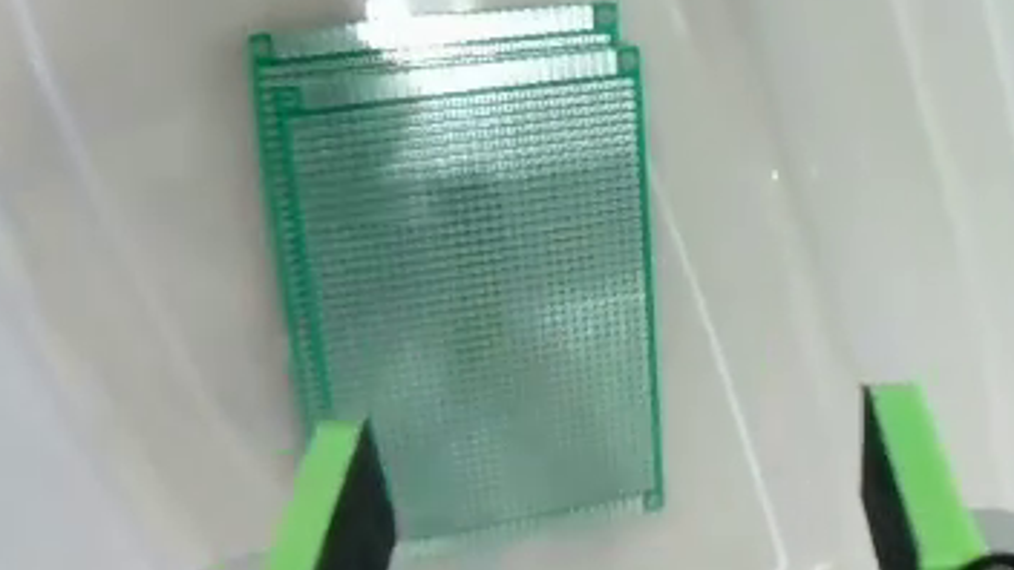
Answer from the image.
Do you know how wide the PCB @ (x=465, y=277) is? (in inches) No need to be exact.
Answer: 3 in
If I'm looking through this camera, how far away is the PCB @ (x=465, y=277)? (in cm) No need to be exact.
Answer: 24 cm
